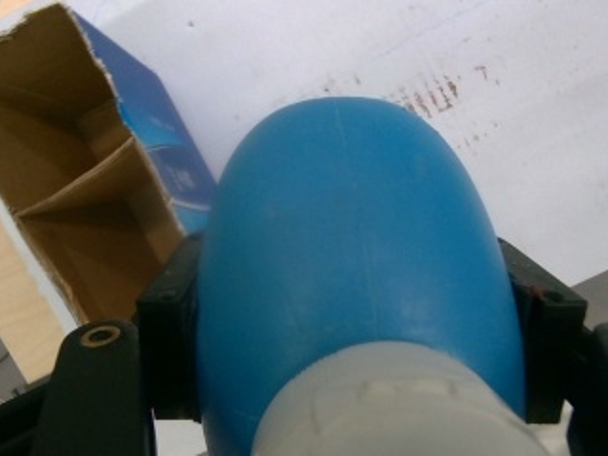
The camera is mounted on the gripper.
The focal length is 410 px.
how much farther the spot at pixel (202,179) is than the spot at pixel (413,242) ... 30.3 centimetres
